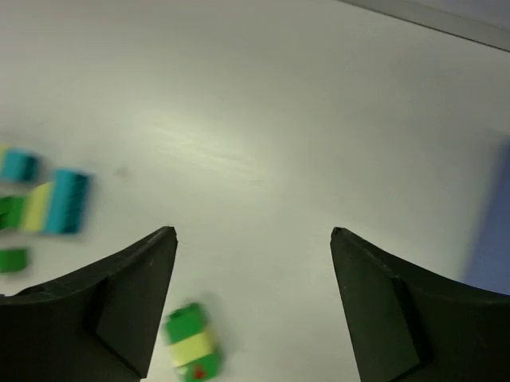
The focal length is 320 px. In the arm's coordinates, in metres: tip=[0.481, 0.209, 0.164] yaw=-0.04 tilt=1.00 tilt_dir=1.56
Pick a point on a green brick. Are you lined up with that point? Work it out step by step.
Green brick: at (13, 259)
Where the gripper would land if lowered vertically: (263, 235)
Offset right in the picture: about -0.242 m
Offset up in the picture: about -0.022 m
Picture right, in the arm's axes = (cos(yaw), sin(yaw)) = (cos(-0.04), sin(-0.04)) = (0.999, -0.040)
Picture up, in the arm's axes = (-sin(yaw), cos(yaw)) = (0.040, 0.999)
Move = offset right * picture right + offset up * picture up = -0.242 * (0.999, -0.040) + (-0.022) * (0.040, 0.999) = (-0.243, -0.012) m
Target = tip + move = (0.481, 0.209) + (-0.243, -0.012) = (0.238, 0.197) m
Length of the move = sqrt((-0.243)^2 + (-0.012)^2) = 0.243 m
Lined up (within 0.02 m)? 0.243 >= 0.02, so no
